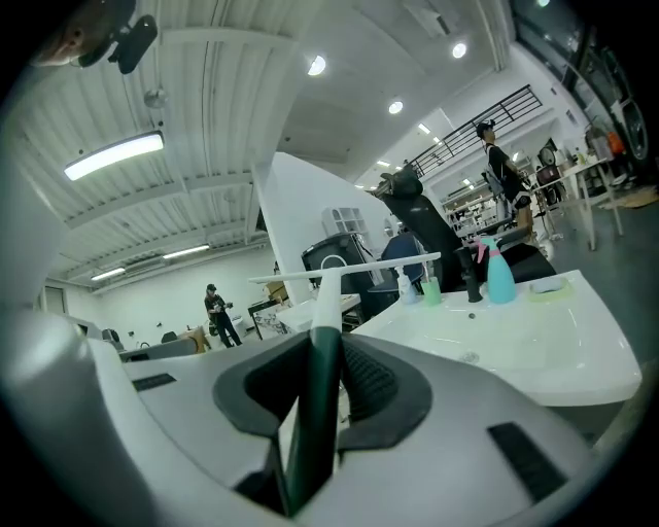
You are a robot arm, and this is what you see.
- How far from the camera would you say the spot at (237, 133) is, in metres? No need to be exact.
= 1.4
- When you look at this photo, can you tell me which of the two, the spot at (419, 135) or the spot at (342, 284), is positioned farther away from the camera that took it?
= spot at (419, 135)
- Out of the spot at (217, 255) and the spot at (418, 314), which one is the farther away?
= spot at (217, 255)
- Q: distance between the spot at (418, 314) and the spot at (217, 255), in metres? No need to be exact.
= 5.0
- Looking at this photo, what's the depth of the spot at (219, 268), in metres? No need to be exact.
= 4.0
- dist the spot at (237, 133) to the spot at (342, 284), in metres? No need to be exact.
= 2.1
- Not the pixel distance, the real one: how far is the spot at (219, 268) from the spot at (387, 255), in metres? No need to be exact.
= 4.6
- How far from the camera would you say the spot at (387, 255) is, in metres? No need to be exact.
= 1.5
